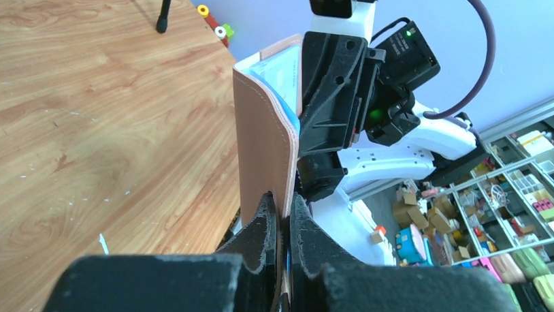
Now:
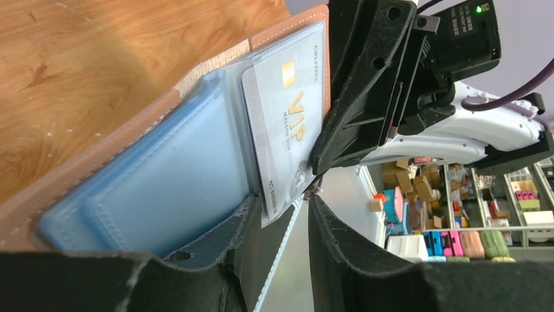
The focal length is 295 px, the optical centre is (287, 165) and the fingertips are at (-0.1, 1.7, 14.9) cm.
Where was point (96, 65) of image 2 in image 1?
[101, 149]
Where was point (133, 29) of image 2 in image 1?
[127, 120]
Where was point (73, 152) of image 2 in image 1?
[88, 215]
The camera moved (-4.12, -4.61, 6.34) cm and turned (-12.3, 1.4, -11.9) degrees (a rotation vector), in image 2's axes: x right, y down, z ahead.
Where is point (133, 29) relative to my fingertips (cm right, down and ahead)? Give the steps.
Match in image 1: (127, 120)
Lens distortion: small, but there's too little parallax to triangulate reliably
Depth by eye ≈ 29.6 cm
Right of the camera ≈ -15.7 cm
Down from the camera ≈ -13.8 cm
Offset = (right, down, depth) − fingertips = (-15.7, -13.8, 29.6) − (-0.1, 1.7, 14.9) = (-15.6, -15.5, 14.7) cm
Between the fingers? no
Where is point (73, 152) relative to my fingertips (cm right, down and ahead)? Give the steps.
Match in image 1: (88, 215)
Lens distortion: small
Corrected for the turn = (88, 215) rotated by (12.3, -1.4, 11.9) degrees = (77, 108)
Shift in y = 108 − 152 = -44 px
Pixels from centre = 108 − 165 = -57 px
Depth = (focal length × move down − pixels from centre × move ahead) ÷ shift = (295 × (-4.61) − (-57) × 6.34) ÷ (-44) = (-1359.95 − (-361.38)) ÷ (-44) = -998.57 ÷ (-44) = 22.7 cm
Right of the camera ≈ -16.7 cm
Down from the camera ≈ -1.0 cm
Offset = (right, down, depth) − fingertips = (-16.7, -1.0, 22.7) − (-0.1, 1.7, 14.9) = (-16.6, -2.7, 7.8) cm
Between the fingers? no
